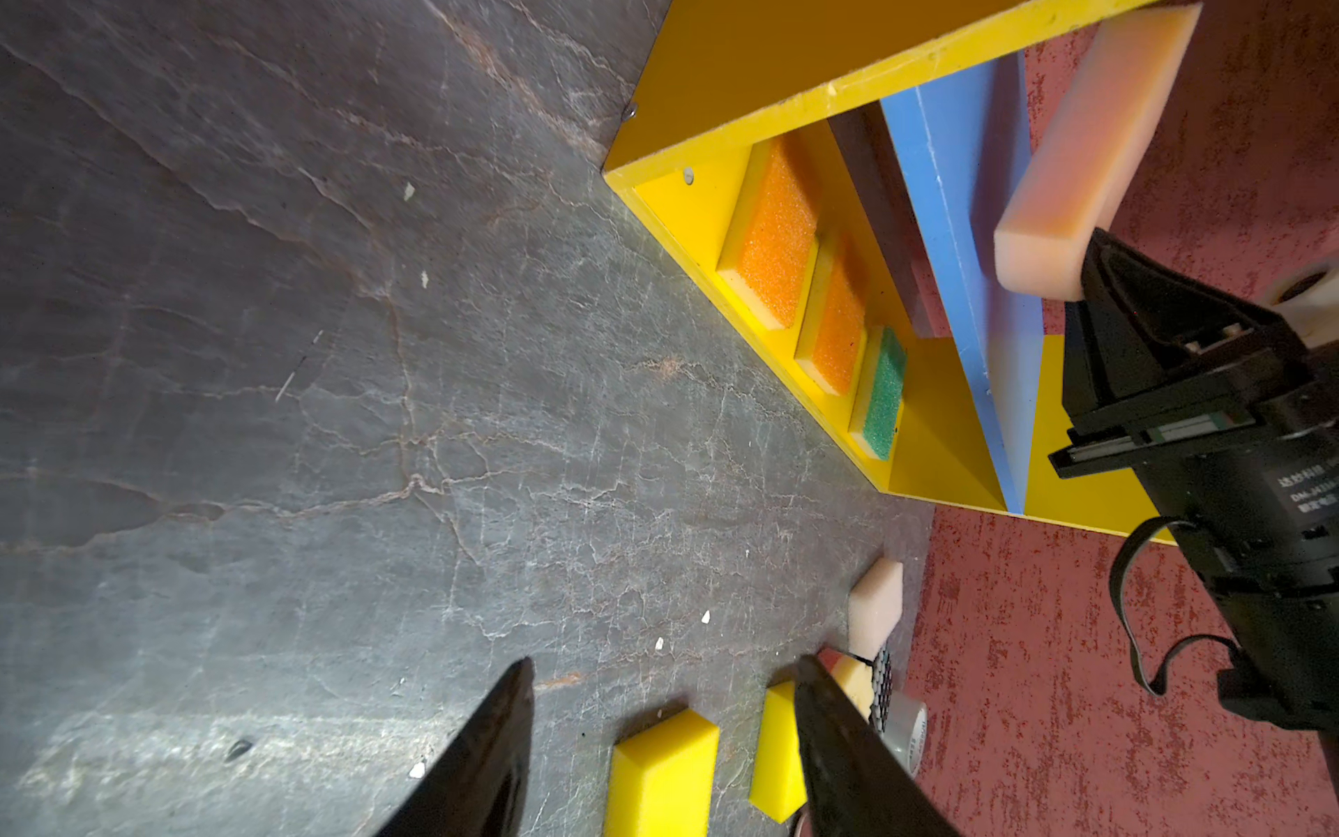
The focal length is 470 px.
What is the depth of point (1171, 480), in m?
0.20
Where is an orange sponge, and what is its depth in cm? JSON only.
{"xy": [764, 263], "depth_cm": 29.8}
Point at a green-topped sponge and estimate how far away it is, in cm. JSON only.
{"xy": [886, 358], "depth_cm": 48.2}
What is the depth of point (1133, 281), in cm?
22.1
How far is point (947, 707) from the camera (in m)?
0.75
